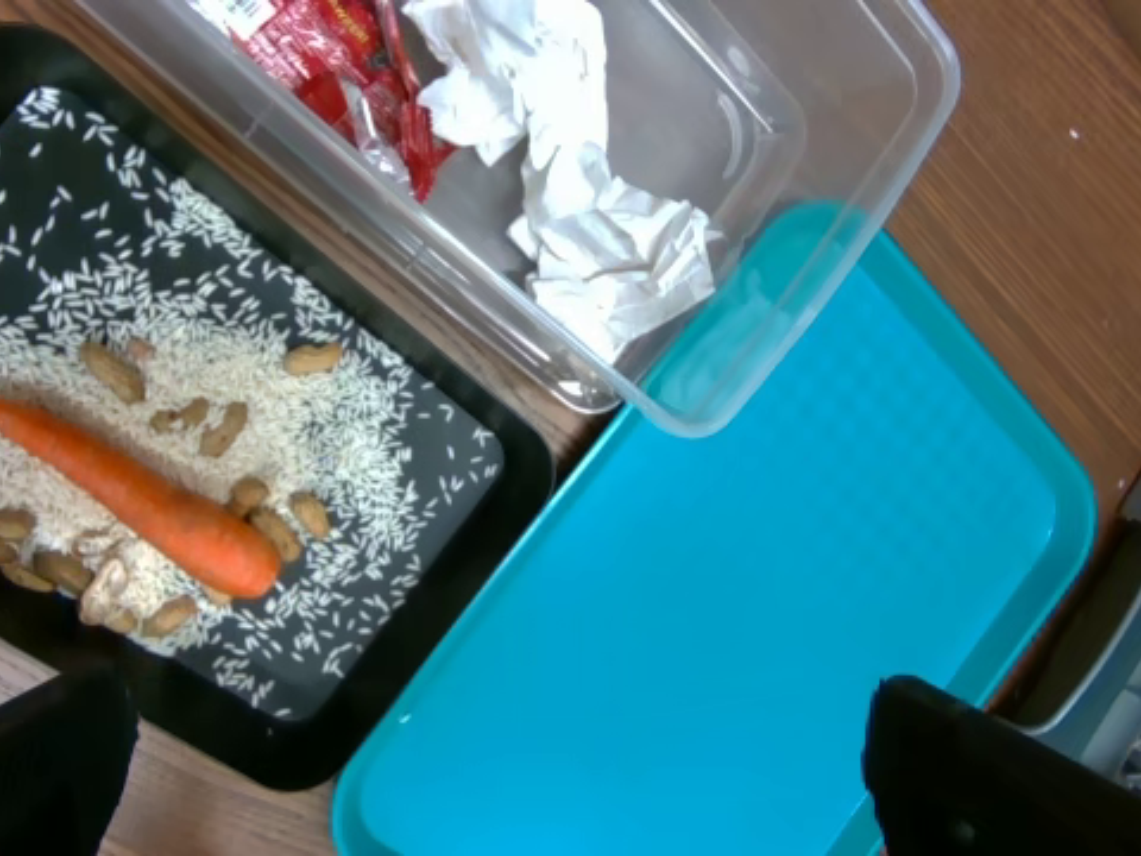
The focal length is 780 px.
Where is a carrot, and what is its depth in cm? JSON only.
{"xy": [205, 538], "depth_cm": 30.7}
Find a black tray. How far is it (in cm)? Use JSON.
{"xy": [10, 60], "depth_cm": 28.2}
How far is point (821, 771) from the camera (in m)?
0.45
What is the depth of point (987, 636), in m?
0.47
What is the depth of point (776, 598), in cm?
42.3
